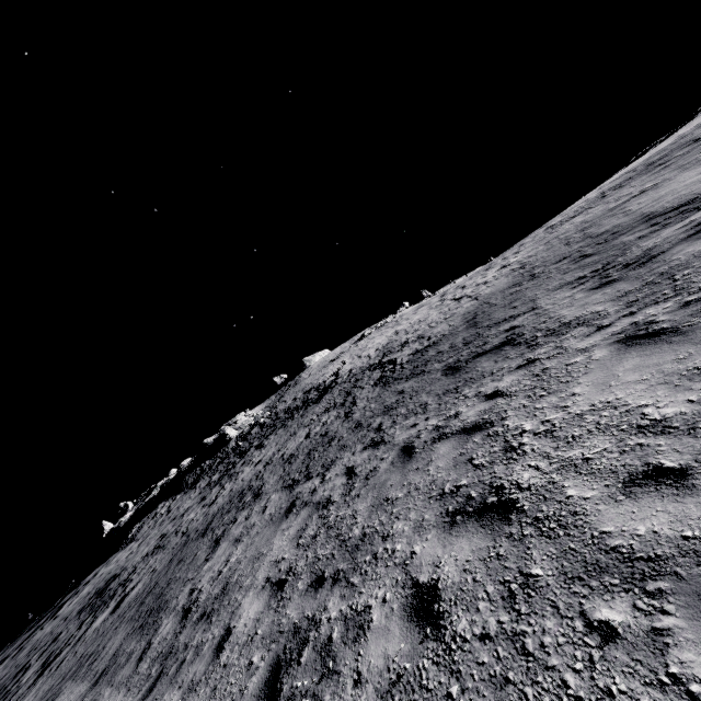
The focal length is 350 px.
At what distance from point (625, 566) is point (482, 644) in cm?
101

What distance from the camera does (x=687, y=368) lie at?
3.28 metres

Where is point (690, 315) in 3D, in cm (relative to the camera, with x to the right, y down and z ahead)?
(401, -41, 414)

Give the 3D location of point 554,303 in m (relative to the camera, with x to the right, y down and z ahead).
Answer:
(5.29, -1.21, 9.08)

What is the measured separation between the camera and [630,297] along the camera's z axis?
6.20 metres

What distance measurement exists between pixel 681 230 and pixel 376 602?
9.10 m

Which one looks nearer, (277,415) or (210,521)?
(210,521)

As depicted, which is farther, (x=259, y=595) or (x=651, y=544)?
(x=259, y=595)

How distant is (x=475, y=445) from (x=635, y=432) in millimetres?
2108

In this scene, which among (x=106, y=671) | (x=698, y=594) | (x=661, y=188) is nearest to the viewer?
(x=698, y=594)

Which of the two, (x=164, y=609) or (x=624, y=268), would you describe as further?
(x=164, y=609)

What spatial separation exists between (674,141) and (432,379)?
76.7 feet

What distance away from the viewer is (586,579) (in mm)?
2121

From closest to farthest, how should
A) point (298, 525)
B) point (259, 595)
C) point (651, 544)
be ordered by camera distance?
point (651, 544)
point (259, 595)
point (298, 525)

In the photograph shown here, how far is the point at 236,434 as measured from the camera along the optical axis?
42.8 m

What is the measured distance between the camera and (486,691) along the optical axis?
6.52 feet

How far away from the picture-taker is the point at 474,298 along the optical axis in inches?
691

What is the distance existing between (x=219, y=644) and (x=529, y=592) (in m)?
5.17

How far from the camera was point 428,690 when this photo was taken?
7.38 ft

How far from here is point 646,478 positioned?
8.04 feet

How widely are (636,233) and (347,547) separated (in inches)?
429

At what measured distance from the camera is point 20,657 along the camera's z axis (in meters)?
20.0

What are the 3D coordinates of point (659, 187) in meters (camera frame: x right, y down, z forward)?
(10.99, -5.78, 12.45)
